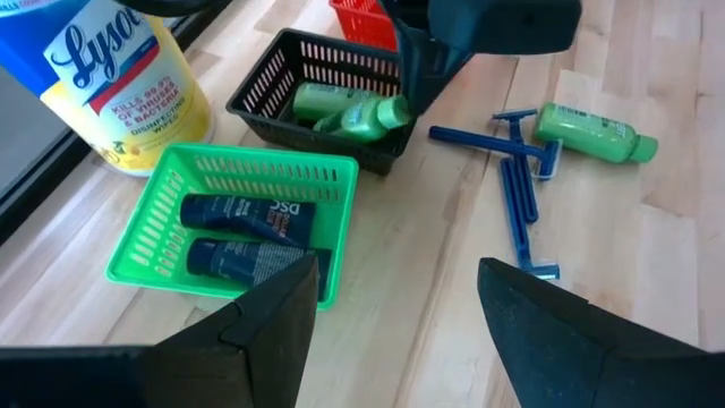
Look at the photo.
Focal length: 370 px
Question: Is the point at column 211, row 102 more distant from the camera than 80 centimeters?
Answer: nope

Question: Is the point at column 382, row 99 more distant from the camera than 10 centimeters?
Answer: yep

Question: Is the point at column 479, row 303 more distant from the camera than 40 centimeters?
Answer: nope

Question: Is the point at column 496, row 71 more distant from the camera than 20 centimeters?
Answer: yep

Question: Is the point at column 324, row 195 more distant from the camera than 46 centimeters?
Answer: nope

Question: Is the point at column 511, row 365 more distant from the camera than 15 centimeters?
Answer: nope

